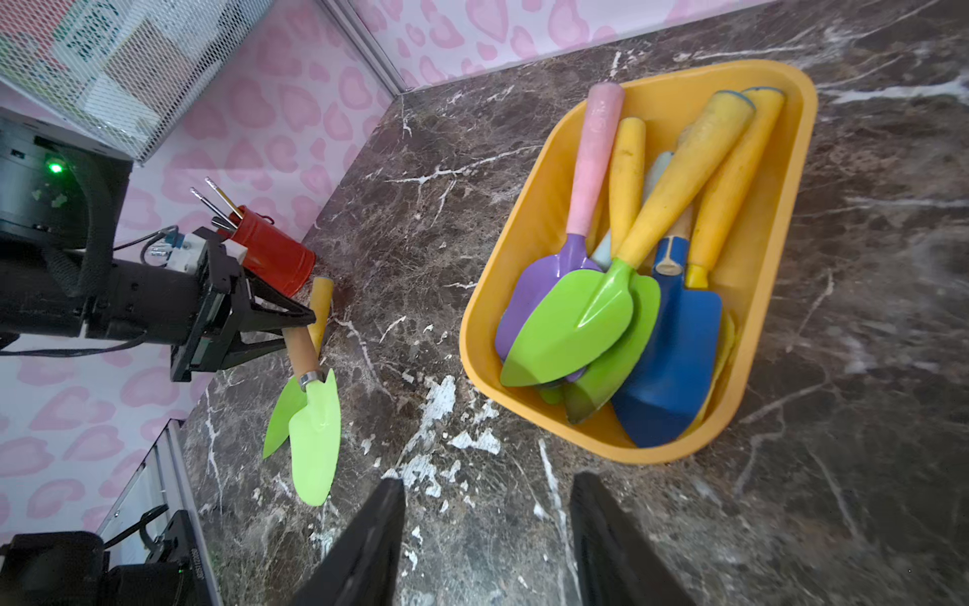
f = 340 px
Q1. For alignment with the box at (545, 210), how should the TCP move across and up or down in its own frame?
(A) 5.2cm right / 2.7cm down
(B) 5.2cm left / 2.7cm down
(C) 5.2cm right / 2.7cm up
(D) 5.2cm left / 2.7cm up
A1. (C) 5.2cm right / 2.7cm up

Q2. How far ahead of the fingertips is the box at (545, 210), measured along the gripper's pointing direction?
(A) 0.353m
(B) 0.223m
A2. (B) 0.223m

